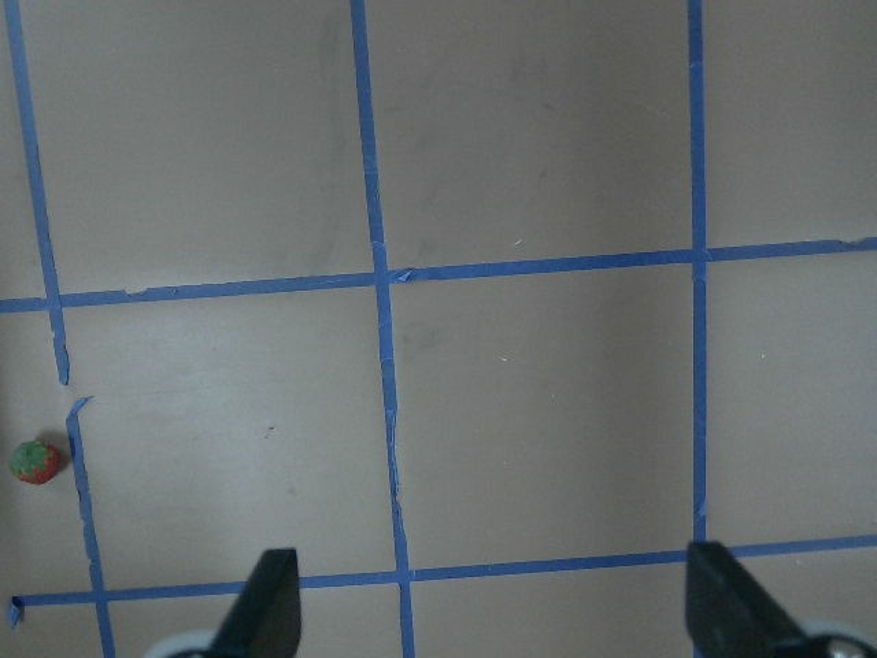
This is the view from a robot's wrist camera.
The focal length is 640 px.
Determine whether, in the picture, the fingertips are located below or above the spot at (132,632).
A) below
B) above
B)
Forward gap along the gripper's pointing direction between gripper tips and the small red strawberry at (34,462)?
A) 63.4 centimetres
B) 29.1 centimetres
B)
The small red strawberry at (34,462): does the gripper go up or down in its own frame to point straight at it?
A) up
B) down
B)
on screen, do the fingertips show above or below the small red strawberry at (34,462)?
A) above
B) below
B)
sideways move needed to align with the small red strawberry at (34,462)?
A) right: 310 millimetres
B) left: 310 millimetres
B)
